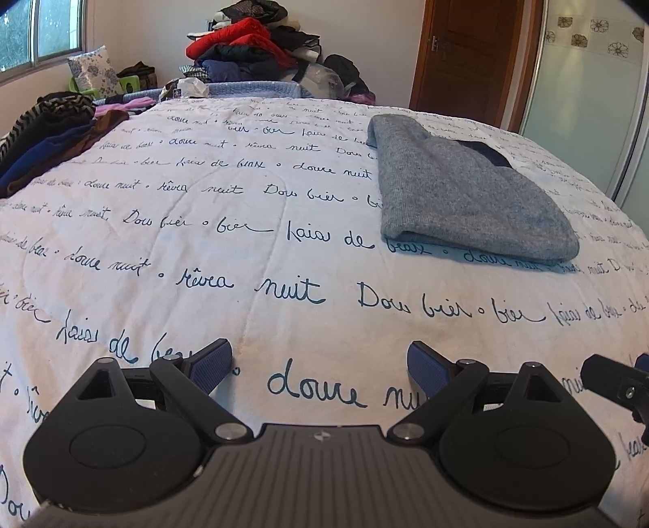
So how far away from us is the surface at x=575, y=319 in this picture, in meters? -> 0.179
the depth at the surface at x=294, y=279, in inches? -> 7.3
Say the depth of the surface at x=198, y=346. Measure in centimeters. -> 14.2
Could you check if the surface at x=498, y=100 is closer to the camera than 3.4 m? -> yep
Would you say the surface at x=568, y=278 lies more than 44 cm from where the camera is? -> nope
